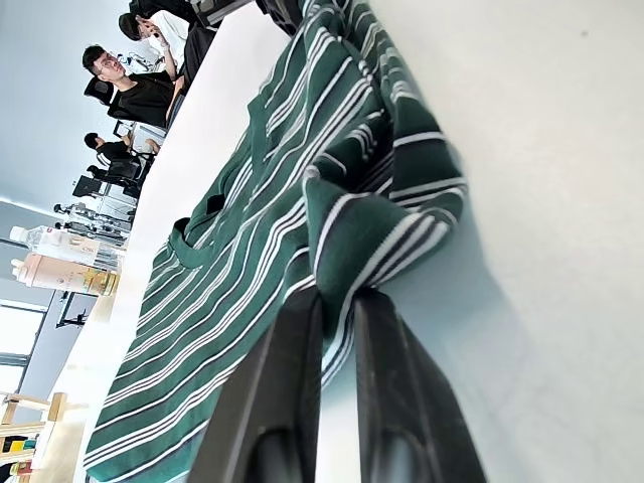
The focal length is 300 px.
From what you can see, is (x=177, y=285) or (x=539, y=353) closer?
(x=539, y=353)

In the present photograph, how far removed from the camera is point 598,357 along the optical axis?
0.199 ft

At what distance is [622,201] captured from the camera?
0.215 ft

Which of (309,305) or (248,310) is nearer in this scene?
(309,305)

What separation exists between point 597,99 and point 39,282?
2.857ft

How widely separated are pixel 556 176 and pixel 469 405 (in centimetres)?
6.1

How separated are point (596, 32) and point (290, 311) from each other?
4.30 inches

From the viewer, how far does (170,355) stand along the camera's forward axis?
226mm

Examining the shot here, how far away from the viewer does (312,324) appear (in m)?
0.072

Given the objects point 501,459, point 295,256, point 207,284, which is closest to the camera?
point 501,459

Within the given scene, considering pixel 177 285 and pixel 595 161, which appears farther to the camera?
pixel 177 285

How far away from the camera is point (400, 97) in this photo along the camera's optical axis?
0.376 ft

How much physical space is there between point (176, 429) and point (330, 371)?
0.134m

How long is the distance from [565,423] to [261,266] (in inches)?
5.51

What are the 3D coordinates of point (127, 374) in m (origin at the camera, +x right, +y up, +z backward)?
(-0.175, -0.096, -0.264)

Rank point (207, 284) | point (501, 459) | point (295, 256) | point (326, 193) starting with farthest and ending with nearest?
point (207, 284) > point (295, 256) > point (326, 193) > point (501, 459)

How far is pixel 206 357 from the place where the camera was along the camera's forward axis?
0.186 meters

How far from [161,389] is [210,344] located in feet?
0.197

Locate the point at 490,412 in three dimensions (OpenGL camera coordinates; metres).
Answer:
(0.037, -0.034, -0.071)

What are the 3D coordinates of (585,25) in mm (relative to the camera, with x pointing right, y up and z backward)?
(70, 65, -82)

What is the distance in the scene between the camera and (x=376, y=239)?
0.081 metres

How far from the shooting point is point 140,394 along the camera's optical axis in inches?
8.93

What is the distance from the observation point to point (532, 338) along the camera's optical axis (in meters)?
0.070
